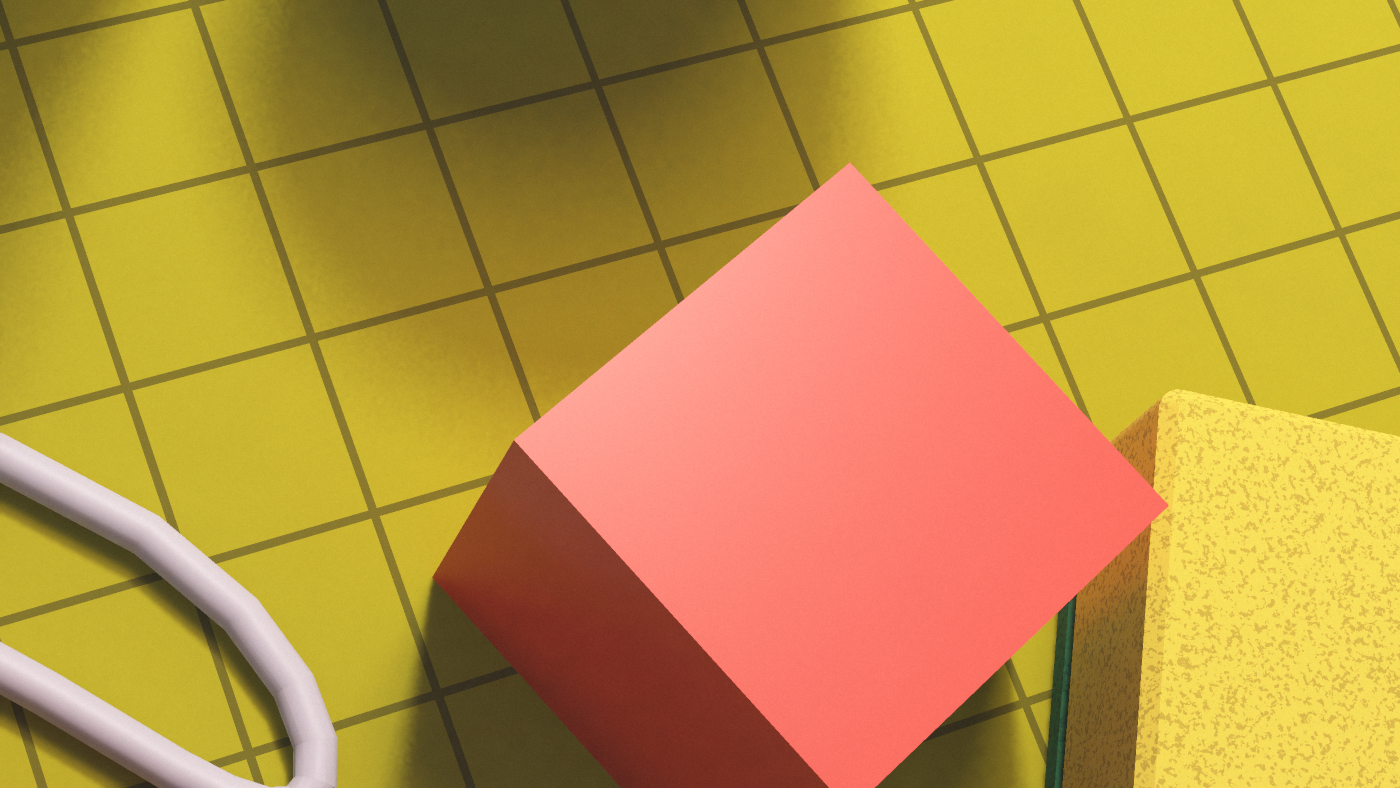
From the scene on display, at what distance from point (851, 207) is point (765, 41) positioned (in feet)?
0.25

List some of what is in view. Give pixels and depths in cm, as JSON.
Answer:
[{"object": "cube", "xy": [793, 516], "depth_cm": 34.2}]

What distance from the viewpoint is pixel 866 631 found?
340mm

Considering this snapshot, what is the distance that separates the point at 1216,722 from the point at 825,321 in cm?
7.3

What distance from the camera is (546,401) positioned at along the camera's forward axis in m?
0.40

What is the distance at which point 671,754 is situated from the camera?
36.3cm

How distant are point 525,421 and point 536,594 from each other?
1.65 inches

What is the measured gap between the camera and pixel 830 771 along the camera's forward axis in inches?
13.10

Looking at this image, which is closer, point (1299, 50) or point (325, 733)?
point (325, 733)

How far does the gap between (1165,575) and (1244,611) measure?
0.01 meters

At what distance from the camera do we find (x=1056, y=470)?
353 millimetres

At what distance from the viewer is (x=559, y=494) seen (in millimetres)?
337

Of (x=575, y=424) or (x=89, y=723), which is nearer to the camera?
(x=575, y=424)

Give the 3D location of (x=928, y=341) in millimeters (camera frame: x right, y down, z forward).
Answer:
(28, -6, 354)

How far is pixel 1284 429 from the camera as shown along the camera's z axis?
0.39 metres

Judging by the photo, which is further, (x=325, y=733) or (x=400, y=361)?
(x=400, y=361)

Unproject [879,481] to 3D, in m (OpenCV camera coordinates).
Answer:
(0.021, 0.010, 0.346)

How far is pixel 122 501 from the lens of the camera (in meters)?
0.38
